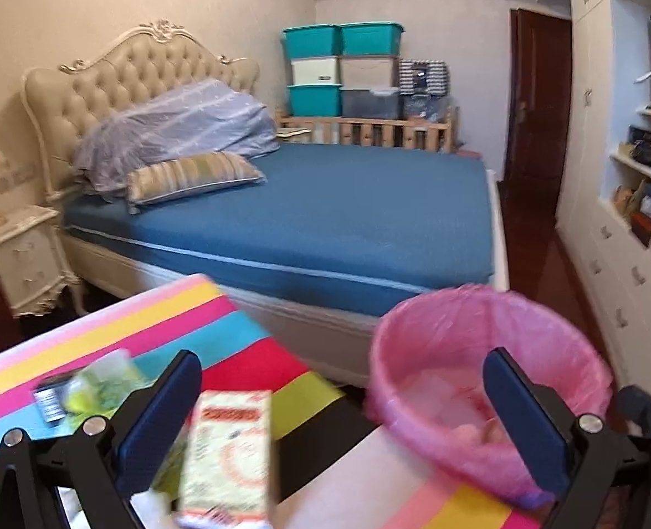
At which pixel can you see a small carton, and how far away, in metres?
(228, 464), 0.172 metres

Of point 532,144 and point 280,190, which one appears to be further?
point 532,144

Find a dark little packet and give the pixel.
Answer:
(49, 399)

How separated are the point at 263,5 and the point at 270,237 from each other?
3051mm

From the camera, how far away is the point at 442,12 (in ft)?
9.518

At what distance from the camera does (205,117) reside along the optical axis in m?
1.672

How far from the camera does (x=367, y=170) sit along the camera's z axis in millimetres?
1547

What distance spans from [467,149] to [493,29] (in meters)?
1.484

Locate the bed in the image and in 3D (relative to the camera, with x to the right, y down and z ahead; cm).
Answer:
(344, 220), at (5.5, -12.6, 97.9)

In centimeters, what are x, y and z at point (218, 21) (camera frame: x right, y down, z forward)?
(-91.5, -199.2, 221.2)

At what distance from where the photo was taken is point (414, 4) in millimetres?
2986

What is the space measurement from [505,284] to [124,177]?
5.102ft

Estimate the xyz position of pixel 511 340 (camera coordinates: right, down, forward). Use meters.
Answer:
(0.225, 0.094, 0.366)

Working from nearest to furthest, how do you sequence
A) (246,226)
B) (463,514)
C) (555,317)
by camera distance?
(463,514) → (555,317) → (246,226)

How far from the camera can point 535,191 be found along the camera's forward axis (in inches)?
123.93

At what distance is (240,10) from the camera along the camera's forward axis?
7.848 feet

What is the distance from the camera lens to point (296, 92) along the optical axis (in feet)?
10.473

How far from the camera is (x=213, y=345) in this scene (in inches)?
13.38

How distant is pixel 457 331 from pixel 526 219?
295.7cm

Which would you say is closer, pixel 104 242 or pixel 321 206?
pixel 321 206
